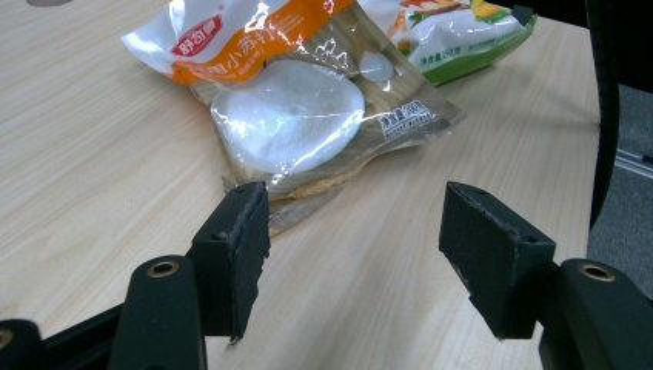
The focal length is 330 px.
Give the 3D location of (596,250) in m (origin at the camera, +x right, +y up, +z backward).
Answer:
(0.703, -0.171, -0.854)

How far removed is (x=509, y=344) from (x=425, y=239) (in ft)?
0.20

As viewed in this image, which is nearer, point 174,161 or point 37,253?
point 37,253

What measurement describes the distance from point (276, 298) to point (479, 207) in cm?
11.4

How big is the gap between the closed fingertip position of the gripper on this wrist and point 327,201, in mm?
86

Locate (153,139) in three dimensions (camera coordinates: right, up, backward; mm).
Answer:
(-117, 30, -226)

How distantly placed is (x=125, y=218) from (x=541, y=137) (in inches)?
10.96

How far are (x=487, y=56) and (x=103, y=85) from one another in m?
0.30

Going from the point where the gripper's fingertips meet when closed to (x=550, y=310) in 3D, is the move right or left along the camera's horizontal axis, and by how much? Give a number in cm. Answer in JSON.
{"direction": "right", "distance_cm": 3.6}

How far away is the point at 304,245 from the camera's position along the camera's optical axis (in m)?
0.18

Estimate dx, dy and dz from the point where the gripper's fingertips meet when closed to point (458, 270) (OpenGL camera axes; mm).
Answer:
(27, -17, 20)

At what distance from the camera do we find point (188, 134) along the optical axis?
22.9 cm

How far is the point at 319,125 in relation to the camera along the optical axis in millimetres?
189

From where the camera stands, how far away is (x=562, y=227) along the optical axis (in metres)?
0.19

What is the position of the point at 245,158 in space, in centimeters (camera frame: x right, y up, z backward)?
(-4.4, 1.4, -18.3)

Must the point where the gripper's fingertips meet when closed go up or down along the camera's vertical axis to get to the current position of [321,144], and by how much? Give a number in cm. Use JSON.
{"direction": "up", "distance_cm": 2.9}

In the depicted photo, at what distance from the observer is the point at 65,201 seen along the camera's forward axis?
0.19 meters

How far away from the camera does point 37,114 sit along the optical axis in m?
0.24

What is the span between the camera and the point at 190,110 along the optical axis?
245mm

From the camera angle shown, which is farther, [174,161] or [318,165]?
[174,161]

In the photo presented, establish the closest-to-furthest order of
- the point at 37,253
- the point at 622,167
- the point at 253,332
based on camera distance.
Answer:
the point at 253,332 → the point at 37,253 → the point at 622,167

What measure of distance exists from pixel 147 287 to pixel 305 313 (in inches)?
4.35

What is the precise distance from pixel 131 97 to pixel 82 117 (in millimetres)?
36

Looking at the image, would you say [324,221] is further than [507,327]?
Yes

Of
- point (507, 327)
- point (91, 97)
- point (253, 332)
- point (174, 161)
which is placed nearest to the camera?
point (507, 327)

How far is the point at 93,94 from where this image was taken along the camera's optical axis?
25.2 centimetres

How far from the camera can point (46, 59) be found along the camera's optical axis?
276 mm
